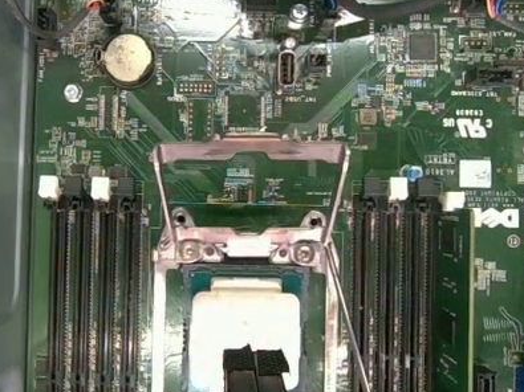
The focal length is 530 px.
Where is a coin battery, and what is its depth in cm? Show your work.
Position in the image: (129, 57)
Endpoints: (112, 38), (143, 80)
Size in pixels = √((143 - 112)² + (80 - 38)²) = 52 px
True size ≈ 2.2 cm
Distance from the camera = focal length × true size / size in pixels = 530 × 2.2 / 52 = 22.4 cm
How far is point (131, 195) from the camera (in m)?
0.204
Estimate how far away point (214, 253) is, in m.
0.215
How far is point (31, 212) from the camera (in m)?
0.220
